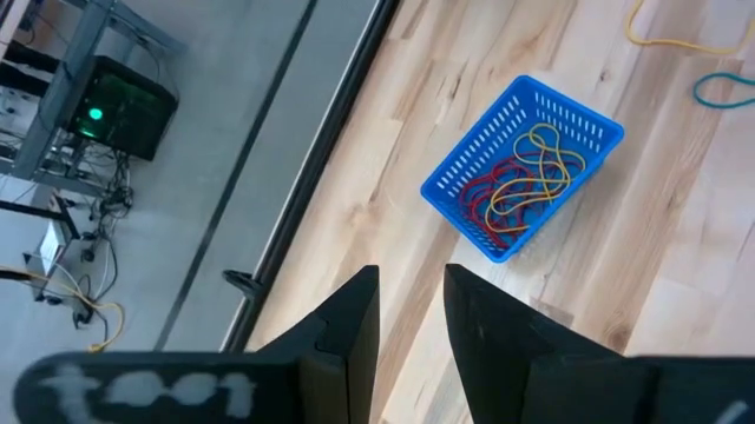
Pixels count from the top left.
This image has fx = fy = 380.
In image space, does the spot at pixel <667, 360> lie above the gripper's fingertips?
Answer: No.
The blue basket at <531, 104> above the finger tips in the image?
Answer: Yes.
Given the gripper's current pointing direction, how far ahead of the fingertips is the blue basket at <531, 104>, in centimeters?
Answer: The blue basket at <531, 104> is 30.8 centimeters ahead.
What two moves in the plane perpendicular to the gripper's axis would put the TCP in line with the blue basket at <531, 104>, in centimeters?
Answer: Go 14.3 centimeters to the right and 3.0 centimeters up.
